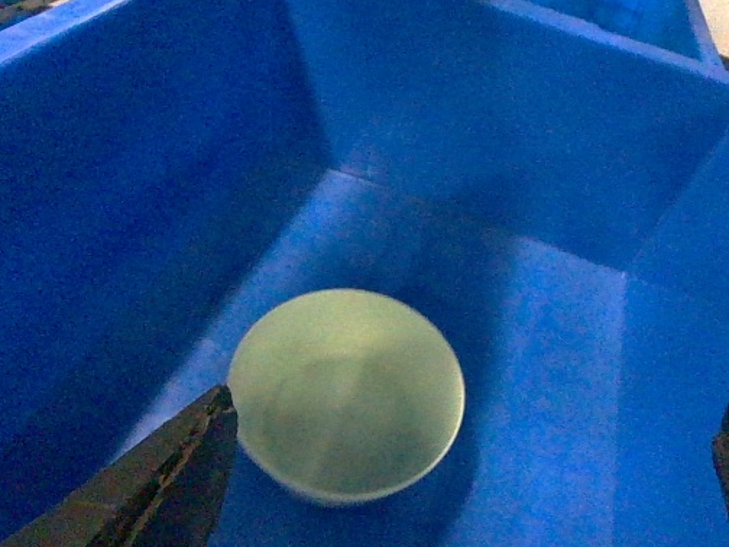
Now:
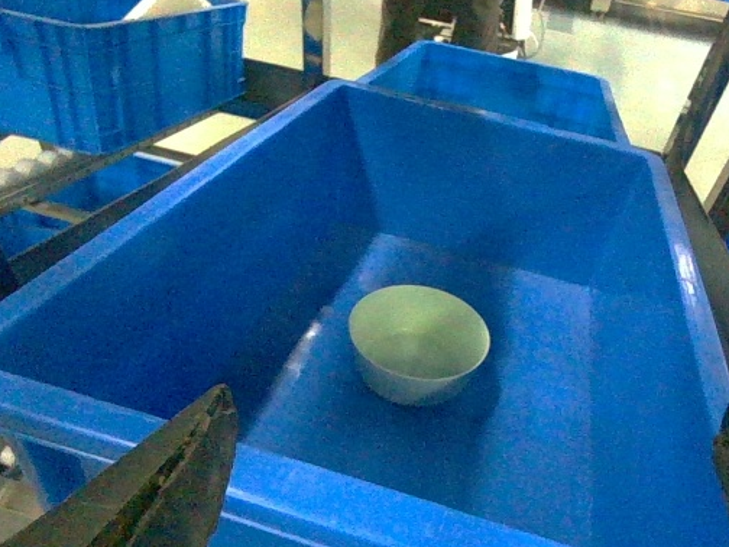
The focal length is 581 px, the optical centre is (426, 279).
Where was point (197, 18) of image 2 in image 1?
out of view
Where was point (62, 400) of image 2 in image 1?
out of view
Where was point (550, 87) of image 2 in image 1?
out of view
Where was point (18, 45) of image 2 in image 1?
out of view
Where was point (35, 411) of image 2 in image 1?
out of view
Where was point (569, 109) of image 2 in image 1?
out of view
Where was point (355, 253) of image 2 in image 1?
[285, 202]
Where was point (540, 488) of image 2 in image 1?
out of view
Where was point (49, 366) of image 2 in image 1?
out of view
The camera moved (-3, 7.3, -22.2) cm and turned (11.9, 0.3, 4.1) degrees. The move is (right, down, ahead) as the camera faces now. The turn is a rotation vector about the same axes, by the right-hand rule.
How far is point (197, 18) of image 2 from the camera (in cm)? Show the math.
Same point in image 1: out of view, so can't triangulate
Depth ~ 90.1 cm
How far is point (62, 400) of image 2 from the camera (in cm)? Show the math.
Same point in image 1: out of view, so can't triangulate
Depth ~ 23.5 cm
